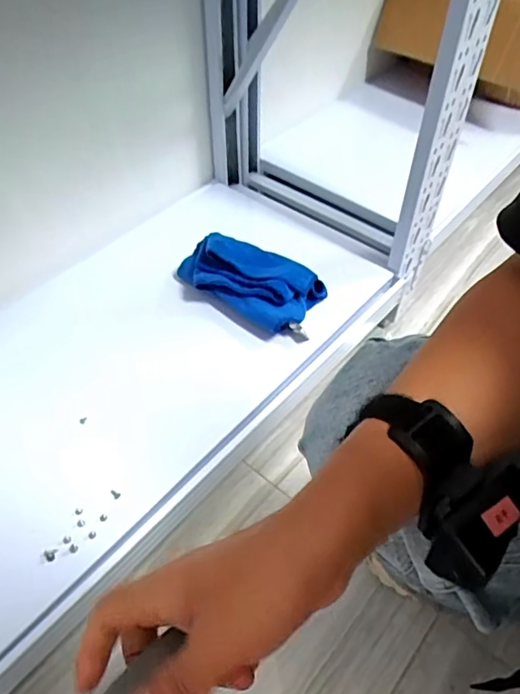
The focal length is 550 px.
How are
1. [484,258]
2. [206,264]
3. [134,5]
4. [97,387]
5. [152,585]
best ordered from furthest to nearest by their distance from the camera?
1. [484,258]
2. [97,387]
3. [206,264]
4. [134,5]
5. [152,585]

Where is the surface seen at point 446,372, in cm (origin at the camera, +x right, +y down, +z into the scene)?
(10.2, 1.4, 30.1)

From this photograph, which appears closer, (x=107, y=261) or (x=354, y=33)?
(x=107, y=261)

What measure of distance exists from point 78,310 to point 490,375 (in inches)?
27.12

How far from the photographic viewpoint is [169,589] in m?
0.24

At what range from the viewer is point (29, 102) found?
2.345 feet

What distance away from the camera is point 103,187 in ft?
3.23

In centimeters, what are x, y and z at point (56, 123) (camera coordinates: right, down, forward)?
(-28.4, -31.2, 77.3)

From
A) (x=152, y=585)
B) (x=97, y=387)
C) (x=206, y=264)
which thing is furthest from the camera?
(x=97, y=387)

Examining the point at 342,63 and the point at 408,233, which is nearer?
the point at 408,233

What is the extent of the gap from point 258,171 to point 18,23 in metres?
0.57

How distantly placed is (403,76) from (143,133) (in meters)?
0.71

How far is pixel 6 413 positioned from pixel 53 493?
142 millimetres

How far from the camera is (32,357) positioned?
2.726 feet

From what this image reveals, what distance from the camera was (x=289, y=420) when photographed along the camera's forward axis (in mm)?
805

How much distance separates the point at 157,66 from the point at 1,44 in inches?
7.91

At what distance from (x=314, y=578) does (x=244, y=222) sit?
0.78m

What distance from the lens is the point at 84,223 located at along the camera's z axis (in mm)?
1053

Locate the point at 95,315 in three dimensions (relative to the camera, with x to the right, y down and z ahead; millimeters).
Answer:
(-258, -49, 869)

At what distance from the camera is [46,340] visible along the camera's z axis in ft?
2.75

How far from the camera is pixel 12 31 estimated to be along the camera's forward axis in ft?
1.86

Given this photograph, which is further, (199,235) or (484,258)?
(484,258)

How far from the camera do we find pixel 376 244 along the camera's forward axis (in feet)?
2.97
